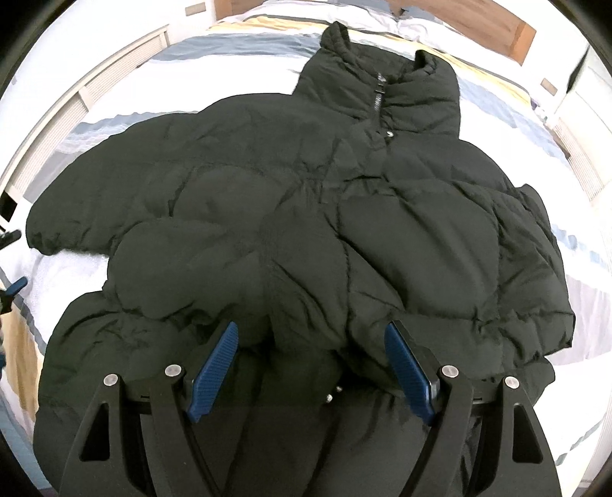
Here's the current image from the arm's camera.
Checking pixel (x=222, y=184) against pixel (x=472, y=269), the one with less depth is pixel (x=472, y=269).
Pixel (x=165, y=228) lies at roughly 17 centimeters from the camera.
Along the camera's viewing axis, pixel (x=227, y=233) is 18 centimeters out.
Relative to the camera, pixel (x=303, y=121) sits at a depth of 24 centimeters.
